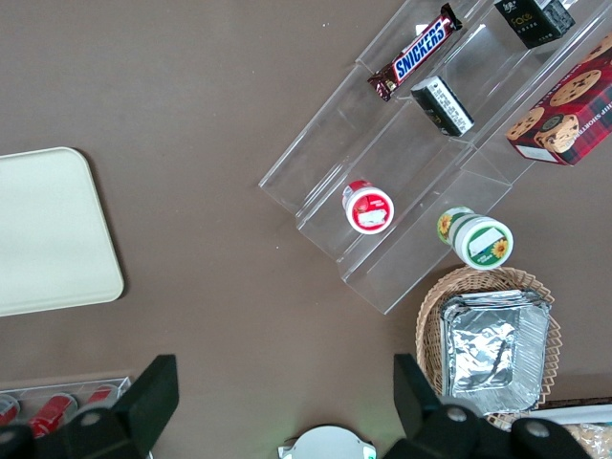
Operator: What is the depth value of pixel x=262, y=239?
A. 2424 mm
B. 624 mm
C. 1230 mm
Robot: B
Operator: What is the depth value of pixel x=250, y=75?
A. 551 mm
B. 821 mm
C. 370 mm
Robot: A
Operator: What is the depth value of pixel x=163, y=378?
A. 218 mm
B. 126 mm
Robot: B
